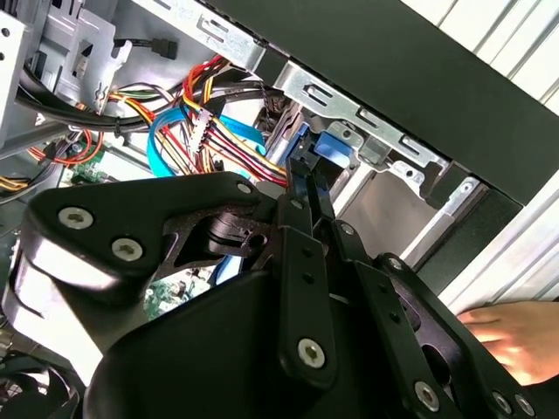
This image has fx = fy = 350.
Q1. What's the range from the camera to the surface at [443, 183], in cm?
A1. 15.4 centimeters

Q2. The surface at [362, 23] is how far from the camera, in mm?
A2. 124 millimeters

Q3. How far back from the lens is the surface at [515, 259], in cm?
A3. 36.9 centimeters

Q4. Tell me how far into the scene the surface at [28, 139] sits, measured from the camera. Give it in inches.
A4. 9.4 inches

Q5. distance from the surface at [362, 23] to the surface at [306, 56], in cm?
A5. 2.3 centimeters

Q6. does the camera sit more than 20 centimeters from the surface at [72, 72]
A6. yes

